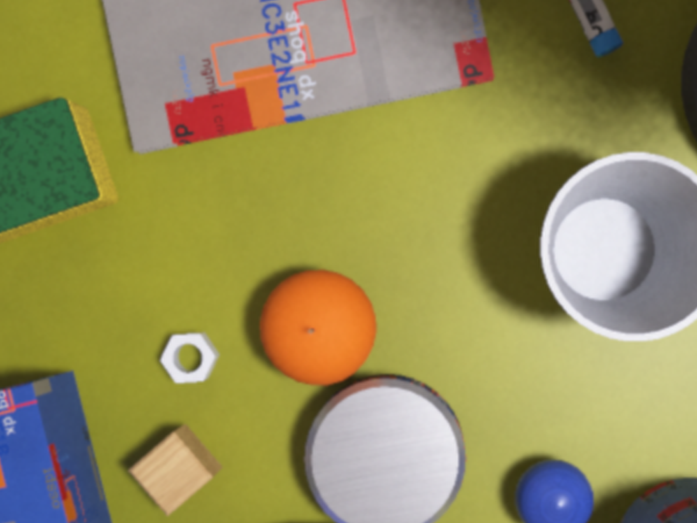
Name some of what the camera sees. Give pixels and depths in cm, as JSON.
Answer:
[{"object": "nut", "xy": [174, 364], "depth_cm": 61.6}]

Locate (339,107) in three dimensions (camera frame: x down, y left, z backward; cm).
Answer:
(-8.3, 0.5, -61.0)

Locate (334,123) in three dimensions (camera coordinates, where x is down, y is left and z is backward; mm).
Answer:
(-76, 8, -621)

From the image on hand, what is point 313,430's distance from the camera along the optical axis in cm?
58.9

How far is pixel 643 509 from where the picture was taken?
579mm

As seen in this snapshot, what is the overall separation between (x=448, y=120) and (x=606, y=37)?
96mm

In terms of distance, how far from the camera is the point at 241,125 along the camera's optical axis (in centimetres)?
61.4

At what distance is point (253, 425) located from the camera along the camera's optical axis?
2.049ft

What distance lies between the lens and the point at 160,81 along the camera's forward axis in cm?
61.7

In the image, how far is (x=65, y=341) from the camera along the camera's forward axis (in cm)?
63.3

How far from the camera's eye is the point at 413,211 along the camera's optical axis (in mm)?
618

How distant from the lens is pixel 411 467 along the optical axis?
0.58 meters
